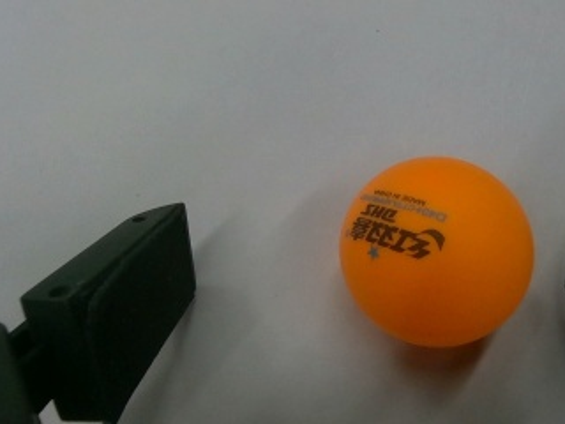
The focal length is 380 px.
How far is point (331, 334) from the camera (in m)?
0.09
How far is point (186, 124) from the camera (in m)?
0.12
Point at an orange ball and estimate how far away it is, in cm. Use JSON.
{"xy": [436, 244], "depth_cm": 6.6}
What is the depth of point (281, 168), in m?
0.11
